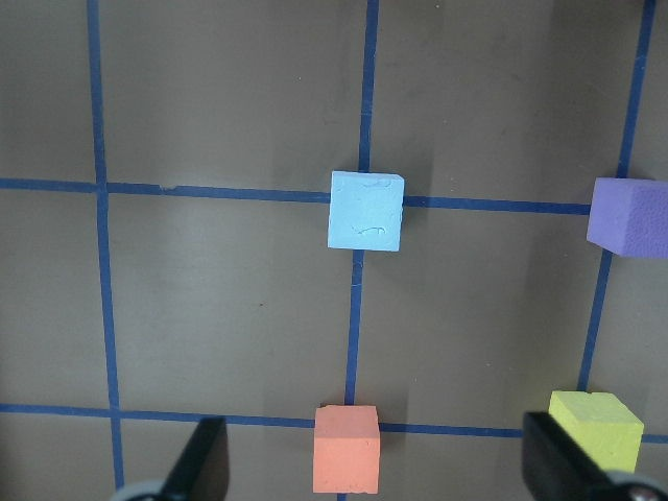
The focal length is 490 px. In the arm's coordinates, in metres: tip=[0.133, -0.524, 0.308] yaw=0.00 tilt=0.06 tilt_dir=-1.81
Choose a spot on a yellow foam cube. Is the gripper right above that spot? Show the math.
Yellow foam cube: pixel (601, 425)
Going straight down, the gripper lands at: (353, 256)
Gap right in the picture: about 0.221 m
Gap up in the picture: about -0.151 m
Picture right, in the arm's axes = (cos(yaw), sin(yaw)) = (cos(0.00), sin(0.00)) = (1.000, 0.000)
Picture up, in the arm's axes = (-sin(yaw), cos(yaw)) = (0.000, 1.000)
Move = gap right * picture right + gap up * picture up = 0.221 * (1.000, 0.000) + (-0.151) * (0.000, 1.000) = (0.221, -0.151) m
New position = tip + move = (0.133, -0.524) + (0.221, -0.151) = (0.354, -0.675) m
Distance to move = sqrt(0.221^2 + (-0.151)^2) = 0.268 m
Lined up (within 0.02 m)? 0.268 >= 0.02, so no
